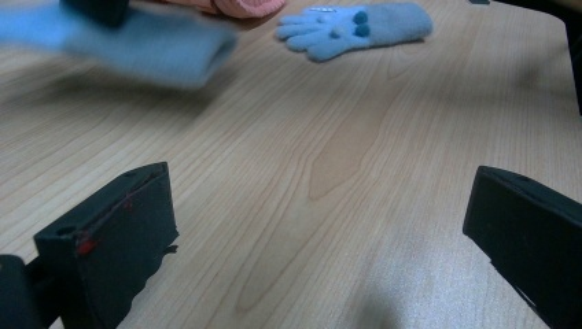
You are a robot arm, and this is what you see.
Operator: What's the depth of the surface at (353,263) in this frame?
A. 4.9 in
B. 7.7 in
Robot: A
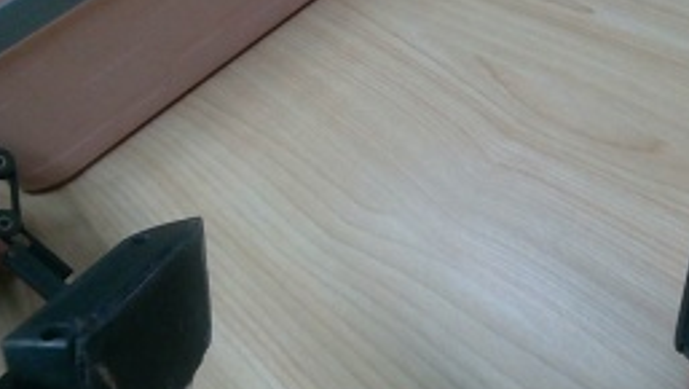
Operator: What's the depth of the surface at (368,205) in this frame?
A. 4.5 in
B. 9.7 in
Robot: B
